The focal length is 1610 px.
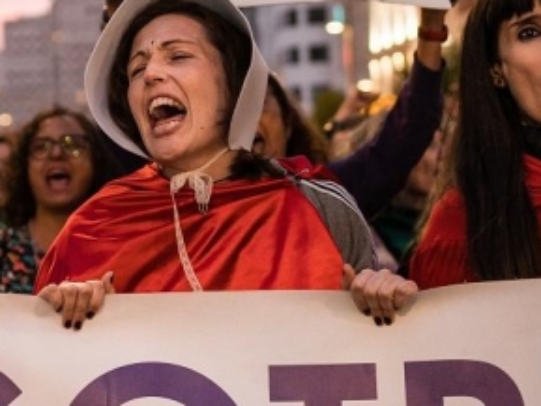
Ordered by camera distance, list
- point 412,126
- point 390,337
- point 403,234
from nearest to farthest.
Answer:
point 390,337 → point 412,126 → point 403,234

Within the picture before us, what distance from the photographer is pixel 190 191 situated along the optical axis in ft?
11.8

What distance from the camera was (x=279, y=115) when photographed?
5905 mm

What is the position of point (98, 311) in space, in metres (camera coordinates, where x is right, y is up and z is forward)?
(-0.36, -0.23, 3.39)

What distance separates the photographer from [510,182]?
143 inches

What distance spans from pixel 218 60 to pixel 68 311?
716 mm

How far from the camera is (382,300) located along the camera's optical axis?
10.8 ft

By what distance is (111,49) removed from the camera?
3846 millimetres

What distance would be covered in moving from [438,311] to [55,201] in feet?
8.27

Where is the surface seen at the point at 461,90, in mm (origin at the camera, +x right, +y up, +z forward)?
(448, 264, 3814)

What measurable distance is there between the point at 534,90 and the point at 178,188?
85cm

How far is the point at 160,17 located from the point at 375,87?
67.7m

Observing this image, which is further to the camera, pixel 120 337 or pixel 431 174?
pixel 431 174

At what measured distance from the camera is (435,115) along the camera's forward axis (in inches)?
198

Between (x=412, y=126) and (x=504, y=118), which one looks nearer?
(x=504, y=118)

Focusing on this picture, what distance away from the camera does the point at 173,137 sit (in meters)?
3.57

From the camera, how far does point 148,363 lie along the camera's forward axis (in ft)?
11.1

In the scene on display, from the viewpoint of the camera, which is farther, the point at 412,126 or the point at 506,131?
the point at 412,126

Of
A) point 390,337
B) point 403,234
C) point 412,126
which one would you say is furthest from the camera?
point 403,234

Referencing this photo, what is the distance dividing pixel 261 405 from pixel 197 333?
20cm

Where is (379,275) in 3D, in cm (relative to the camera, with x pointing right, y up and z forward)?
(22, -15, 333)

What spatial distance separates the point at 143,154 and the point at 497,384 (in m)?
1.02

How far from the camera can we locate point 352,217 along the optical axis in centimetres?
357
